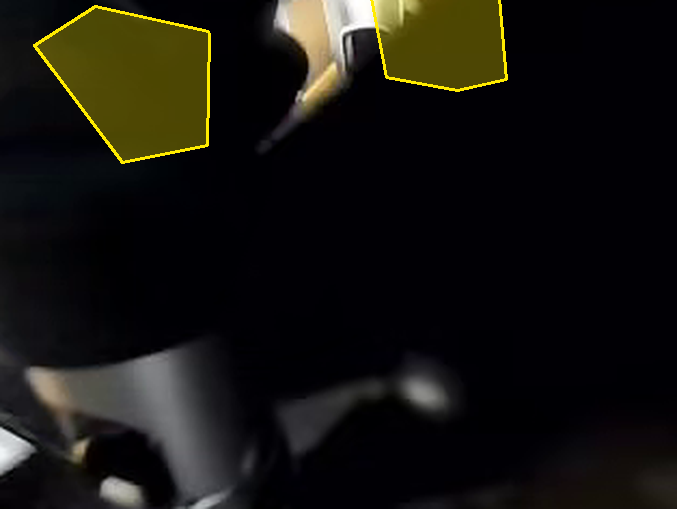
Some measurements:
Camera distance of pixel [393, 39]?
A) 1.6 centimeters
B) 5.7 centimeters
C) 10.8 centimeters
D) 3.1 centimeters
C
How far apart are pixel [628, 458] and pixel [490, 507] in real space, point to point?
1.6 centimeters
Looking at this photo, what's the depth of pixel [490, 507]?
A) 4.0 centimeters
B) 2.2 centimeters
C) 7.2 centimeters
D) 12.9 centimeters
C
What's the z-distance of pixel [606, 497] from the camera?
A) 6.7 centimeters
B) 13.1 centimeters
A
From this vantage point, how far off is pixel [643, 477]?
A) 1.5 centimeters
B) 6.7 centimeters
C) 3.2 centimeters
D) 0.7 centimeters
B
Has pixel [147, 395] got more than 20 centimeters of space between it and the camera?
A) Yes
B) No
B
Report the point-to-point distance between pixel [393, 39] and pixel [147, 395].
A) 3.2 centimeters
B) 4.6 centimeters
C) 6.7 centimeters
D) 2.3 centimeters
C
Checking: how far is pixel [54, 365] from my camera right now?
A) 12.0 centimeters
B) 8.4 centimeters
B
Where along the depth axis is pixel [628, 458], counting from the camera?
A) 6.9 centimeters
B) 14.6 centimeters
A
